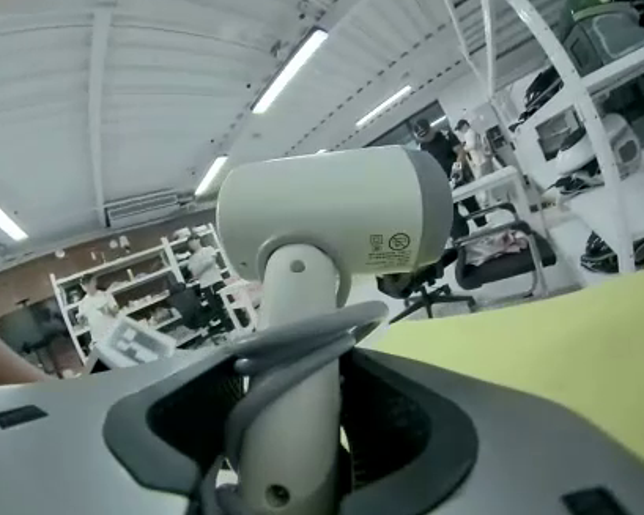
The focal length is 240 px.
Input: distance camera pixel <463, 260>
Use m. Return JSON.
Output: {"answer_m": 1.137}
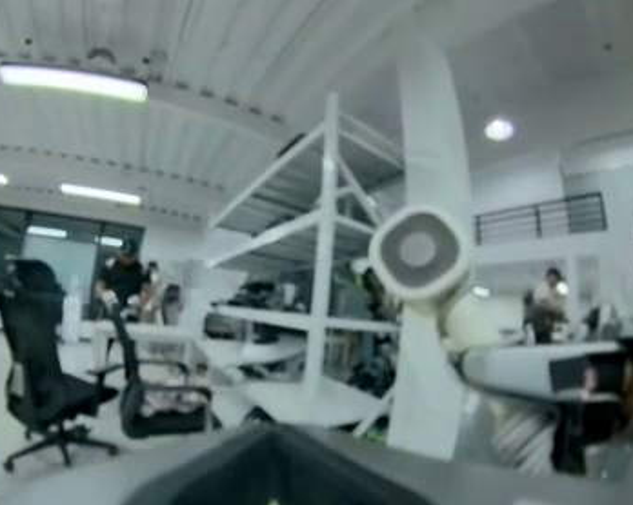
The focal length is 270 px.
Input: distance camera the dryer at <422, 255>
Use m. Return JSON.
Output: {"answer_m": 0.192}
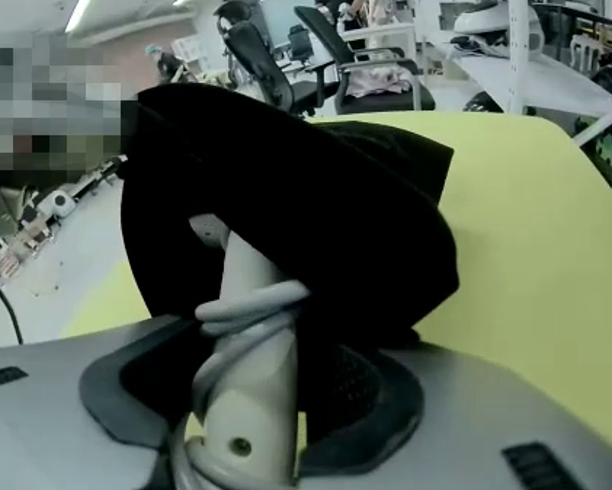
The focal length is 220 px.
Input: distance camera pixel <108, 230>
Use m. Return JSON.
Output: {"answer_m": 1.589}
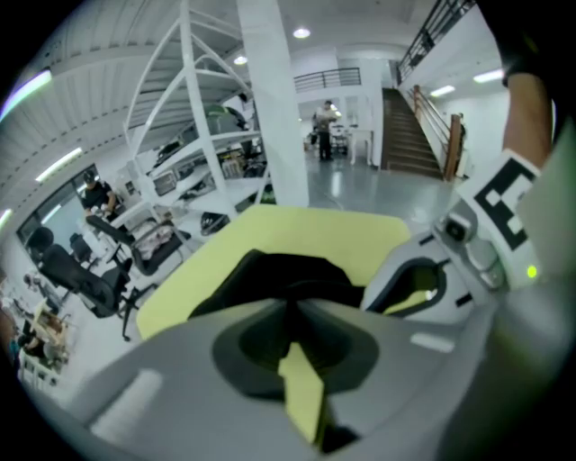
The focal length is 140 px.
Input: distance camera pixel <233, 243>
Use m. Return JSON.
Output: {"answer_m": 0.411}
